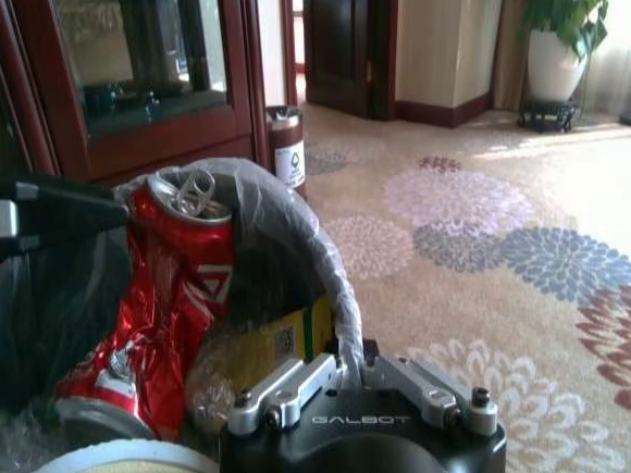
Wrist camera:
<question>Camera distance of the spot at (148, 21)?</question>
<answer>0.87 m</answer>
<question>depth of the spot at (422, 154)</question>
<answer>1.81 m</answer>
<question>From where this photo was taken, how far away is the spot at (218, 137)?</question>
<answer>0.97 m</answer>
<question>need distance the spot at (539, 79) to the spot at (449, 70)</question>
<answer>0.51 m</answer>
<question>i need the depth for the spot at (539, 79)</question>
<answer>1.99 m</answer>
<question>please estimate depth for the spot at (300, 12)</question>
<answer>2.80 m</answer>
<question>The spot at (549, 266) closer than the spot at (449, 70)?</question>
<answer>Yep</answer>
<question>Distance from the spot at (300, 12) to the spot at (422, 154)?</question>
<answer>1.58 m</answer>
